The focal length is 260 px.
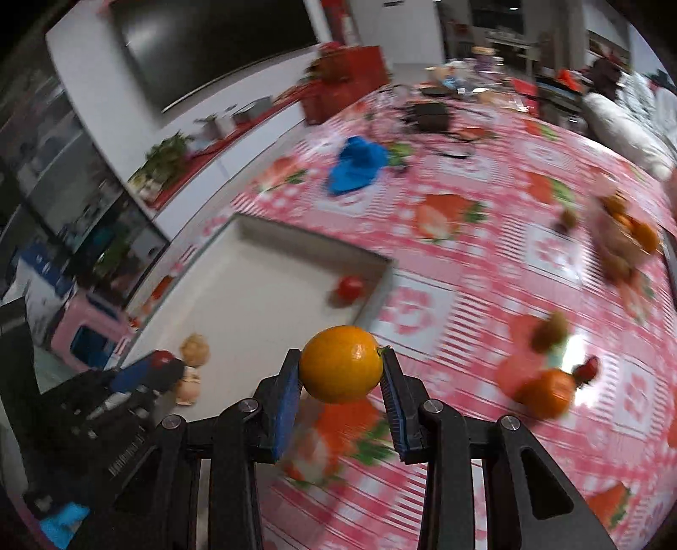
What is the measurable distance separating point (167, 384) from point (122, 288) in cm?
147.5

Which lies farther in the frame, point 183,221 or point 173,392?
point 183,221

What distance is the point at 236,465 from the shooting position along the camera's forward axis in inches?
1.99

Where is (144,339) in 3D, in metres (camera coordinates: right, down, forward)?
(-0.221, 0.056, 0.227)

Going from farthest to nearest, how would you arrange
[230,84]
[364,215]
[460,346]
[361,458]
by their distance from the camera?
[230,84]
[364,215]
[460,346]
[361,458]

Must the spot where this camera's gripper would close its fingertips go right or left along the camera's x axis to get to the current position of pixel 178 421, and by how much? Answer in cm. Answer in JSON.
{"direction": "left", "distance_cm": 5.3}

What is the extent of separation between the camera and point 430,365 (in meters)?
0.180

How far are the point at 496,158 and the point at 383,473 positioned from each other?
40.8 centimetres

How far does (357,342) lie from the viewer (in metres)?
0.105

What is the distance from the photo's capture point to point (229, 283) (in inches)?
10.64

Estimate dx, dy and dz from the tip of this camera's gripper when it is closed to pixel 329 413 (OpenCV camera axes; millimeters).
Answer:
(-10, 55, 48)

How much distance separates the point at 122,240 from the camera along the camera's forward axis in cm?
104.6

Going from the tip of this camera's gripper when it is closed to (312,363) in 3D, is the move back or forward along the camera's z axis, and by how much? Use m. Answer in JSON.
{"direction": "back", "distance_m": 0.027}

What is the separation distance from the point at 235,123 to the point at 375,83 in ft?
4.936

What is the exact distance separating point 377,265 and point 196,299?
0.208 meters

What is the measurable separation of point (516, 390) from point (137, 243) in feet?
5.412

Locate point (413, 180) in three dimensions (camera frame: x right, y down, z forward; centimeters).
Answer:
(9.2, -13.9, 30.5)

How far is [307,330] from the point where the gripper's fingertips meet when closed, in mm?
93

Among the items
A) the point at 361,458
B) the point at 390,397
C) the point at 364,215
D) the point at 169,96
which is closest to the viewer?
the point at 390,397

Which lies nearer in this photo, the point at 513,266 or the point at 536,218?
the point at 513,266

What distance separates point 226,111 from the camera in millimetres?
1404

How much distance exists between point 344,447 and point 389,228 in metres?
0.210

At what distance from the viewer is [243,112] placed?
1483 millimetres

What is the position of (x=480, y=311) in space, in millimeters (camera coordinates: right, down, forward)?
(113, 18, 192)

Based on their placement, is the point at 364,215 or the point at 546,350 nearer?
the point at 546,350

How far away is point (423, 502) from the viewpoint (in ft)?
0.409

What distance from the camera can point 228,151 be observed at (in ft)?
4.657
